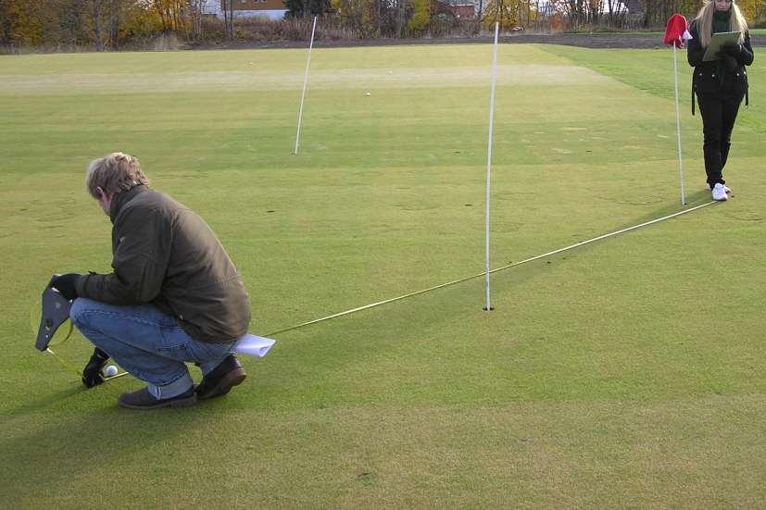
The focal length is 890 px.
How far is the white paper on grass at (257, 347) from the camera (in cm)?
477.0
